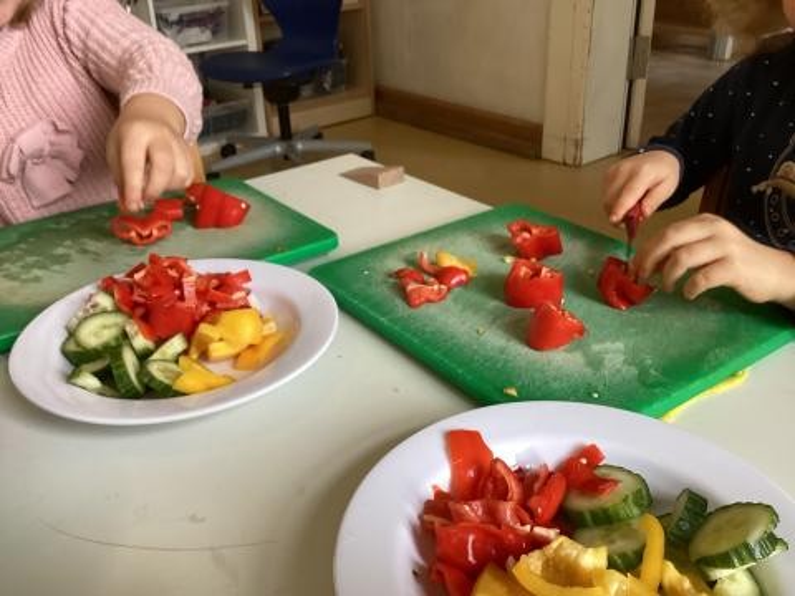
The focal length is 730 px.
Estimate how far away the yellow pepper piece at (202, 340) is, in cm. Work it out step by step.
Opposite edges: (188, 352), (215, 326)
Real size ~ 3.5 cm
Size in pixels = sqrt((215 - 188)**2 + (352 - 326)**2) = 37 px
Distance = focal length * real size / size in pixels = 730 * 3.5 / 37 = 69.1 cm
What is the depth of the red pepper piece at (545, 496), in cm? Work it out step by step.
Opposite edges: (563, 474), (533, 521)
Real size ~ 3.6 cm
Size in pixels = sqrt((563 - 533)**2 + (521 - 474)**2) = 56 px
Distance = focal length * real size / size in pixels = 730 * 3.6 / 56 = 46.9 cm
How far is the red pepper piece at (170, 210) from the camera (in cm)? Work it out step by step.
Opposite edges: (151, 208), (185, 208)
Real size ~ 4.5 cm
Size in pixels = 185 - 151 = 34 px
Distance = focal length * real size / size in pixels = 730 * 4.5 / 34 = 96.6 cm
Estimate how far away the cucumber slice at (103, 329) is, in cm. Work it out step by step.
Opposite edges: (73, 337), (128, 320)
Real size ~ 5.2 cm
Size in pixels = sqrt((128 - 73)**2 + (337 - 320)**2) = 58 px
Distance = focal length * real size / size in pixels = 730 * 5.2 / 58 = 65.4 cm
